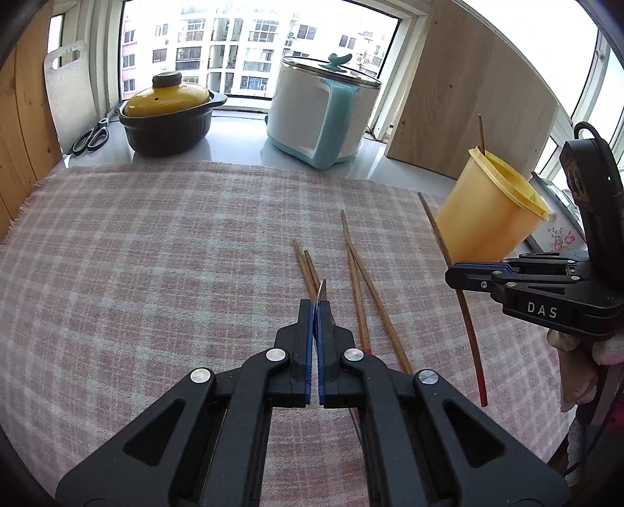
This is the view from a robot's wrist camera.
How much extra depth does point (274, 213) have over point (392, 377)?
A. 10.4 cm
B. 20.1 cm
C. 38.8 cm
B
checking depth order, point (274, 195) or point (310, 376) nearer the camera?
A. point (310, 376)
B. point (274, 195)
A
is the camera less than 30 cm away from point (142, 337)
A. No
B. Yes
B
